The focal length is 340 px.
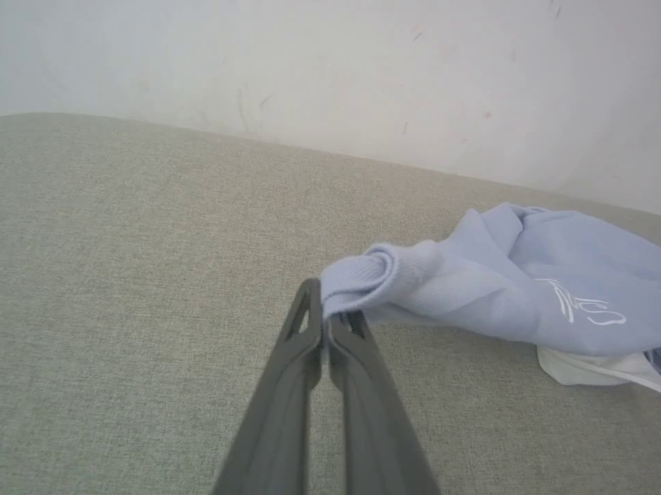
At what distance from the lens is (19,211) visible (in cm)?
25.4

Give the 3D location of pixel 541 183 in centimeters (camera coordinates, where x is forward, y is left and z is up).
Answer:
(62.1, -39.4, 12.1)

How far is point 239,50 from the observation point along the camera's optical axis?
0.478 metres

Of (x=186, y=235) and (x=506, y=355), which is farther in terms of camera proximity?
(x=186, y=235)

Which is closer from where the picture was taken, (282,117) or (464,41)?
(464,41)

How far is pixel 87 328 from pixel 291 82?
1.427 feet

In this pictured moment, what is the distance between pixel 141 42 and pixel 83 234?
1.185 feet

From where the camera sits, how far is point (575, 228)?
27.5cm

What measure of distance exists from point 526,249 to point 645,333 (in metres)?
0.102

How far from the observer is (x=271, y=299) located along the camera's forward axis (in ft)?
0.743

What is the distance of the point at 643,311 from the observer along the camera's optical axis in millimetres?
202

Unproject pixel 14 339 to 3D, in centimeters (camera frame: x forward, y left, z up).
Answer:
(18.3, 17.7, -5.2)

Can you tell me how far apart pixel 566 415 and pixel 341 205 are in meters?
0.237

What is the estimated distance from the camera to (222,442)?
0.543 ft

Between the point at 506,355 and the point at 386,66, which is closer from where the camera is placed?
the point at 506,355

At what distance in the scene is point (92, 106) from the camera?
0.527 meters

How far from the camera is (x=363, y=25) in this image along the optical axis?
45.7cm

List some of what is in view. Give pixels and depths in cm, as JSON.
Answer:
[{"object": "rolled hem", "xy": [366, 275], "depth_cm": 9.9}, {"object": "pale wall", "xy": [380, 69], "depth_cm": 49.4}]
